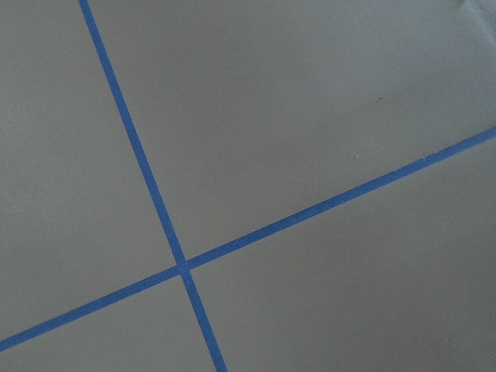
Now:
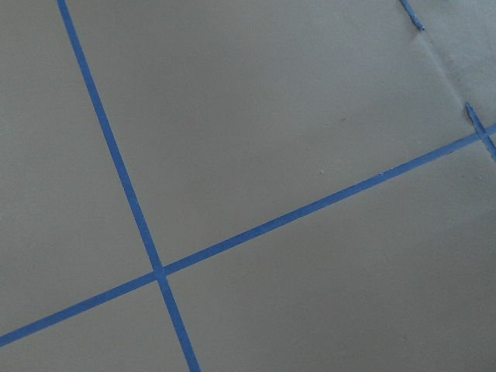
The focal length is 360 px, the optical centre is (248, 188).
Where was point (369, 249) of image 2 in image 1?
[410, 242]
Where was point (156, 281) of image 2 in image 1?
[179, 275]
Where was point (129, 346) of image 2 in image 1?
[152, 342]
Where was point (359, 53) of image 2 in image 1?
[397, 23]
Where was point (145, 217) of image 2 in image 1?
[167, 208]
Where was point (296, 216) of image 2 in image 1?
[328, 206]
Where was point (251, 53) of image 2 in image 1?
[277, 29]
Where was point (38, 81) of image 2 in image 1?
[54, 67]
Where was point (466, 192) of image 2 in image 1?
out of view
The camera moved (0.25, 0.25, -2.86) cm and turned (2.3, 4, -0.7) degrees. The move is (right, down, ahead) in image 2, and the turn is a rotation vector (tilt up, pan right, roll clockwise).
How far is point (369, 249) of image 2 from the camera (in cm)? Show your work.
In image 1: (410, 242)
Lens distortion: small
With the camera's turn undone = (410, 242) rotated by (-2.3, -4, 0.7) degrees = (381, 257)
Disparity in x = 381 − 369 = 12 px
Pixels from centre = 381 − 248 = 133 px
Depth = (focal length × move right − pixels from centre × move ahead) / disparity = (360 × 0.25 − 133 × (-2.86)) / 12 = (90 − (-380.38)) / 12 = 470.38 / 12 = 39.2 cm
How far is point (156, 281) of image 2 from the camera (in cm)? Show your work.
In image 1: (179, 275)
Lens distortion: small
With the camera's turn undone = (179, 275) rotated by (-2.3, -4, 0.7) degrees = (150, 291)
Disparity in y = 291 − 281 = 10 px
Pixels from centre = 291 − 188 = 103 px
Depth = (focal length × move down − pixels from centre × move ahead) / disparity = (360 × 0.25 − 103 × (-2.86)) / 10 = (90 − (-294.58)) / 10 = 384.58 / 10 = 38.5 cm
